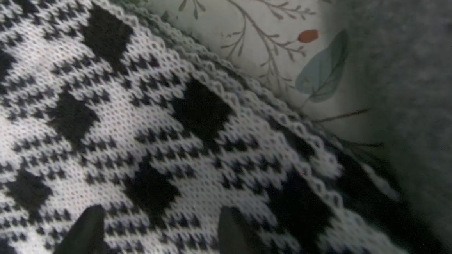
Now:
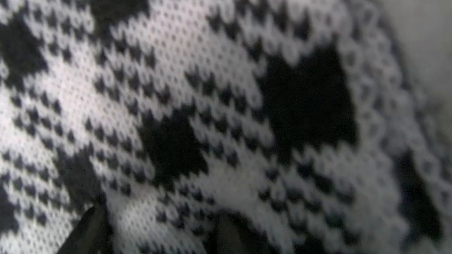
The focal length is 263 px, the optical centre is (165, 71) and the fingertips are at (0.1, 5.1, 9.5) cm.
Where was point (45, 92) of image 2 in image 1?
[55, 210]
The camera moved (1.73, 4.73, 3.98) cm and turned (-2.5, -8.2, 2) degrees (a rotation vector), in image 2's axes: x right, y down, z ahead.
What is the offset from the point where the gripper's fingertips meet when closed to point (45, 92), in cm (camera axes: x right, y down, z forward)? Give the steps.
Match in image 1: (55, 210)
Lens distortion: small, but non-square pixels can throw off triangulation
Estimated depth ≈ 9.3 cm
Right of the camera = (x - centre x) × depth / focal length = (45 - 165) × 9.3 / 263 = -4.2 cm
Down from the camera = (y - centre y) × depth / focal length = (92 - 71) × 9.3 / 263 = 0.7 cm
From the fingertips = (right, down, depth) - fingertips = (-4.2, 0.7, 9.3) - (0.1, 5.1, 9.5) = (-4.3, -4.4, -0.2) cm
Is that point where the fingertips would close? no
